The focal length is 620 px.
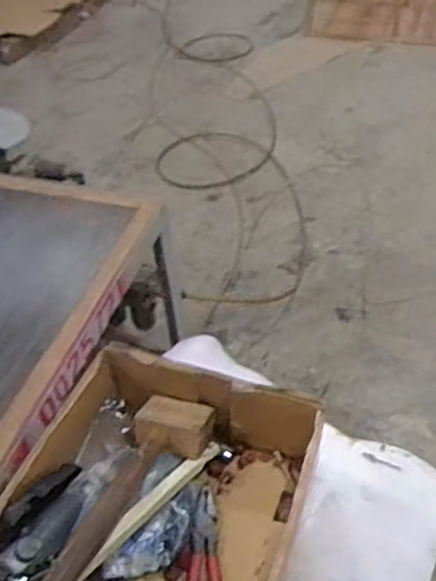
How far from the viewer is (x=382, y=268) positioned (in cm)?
200.0

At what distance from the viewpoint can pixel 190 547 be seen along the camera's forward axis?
0.702 metres

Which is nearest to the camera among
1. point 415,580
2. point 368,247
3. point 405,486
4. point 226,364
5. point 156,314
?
point 415,580

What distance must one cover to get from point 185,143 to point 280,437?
1894 millimetres

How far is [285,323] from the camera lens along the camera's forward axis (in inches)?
75.72

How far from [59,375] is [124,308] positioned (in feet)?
1.960

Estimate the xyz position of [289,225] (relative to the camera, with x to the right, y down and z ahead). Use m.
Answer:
(0.236, -0.216, 2.028)

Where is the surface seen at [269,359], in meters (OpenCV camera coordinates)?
(0.152, 0.199, 1.807)

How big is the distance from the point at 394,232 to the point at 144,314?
1028 millimetres

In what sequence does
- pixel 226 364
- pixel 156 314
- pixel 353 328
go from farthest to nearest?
1. pixel 353 328
2. pixel 156 314
3. pixel 226 364

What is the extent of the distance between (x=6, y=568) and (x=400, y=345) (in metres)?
1.424

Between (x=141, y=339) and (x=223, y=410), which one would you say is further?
(x=141, y=339)

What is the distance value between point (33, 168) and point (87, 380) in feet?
2.433

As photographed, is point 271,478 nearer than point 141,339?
Yes

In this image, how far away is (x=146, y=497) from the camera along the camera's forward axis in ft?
2.284

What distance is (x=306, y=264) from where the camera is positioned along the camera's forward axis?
201.7cm

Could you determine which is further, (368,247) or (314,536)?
(368,247)

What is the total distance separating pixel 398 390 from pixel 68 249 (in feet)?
3.341

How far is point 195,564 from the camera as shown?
68.9cm

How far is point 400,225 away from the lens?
216.5cm

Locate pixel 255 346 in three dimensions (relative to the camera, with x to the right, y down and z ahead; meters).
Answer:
(0.113, 0.164, 1.857)

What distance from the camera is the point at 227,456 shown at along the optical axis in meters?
0.789

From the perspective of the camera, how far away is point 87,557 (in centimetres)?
61.5
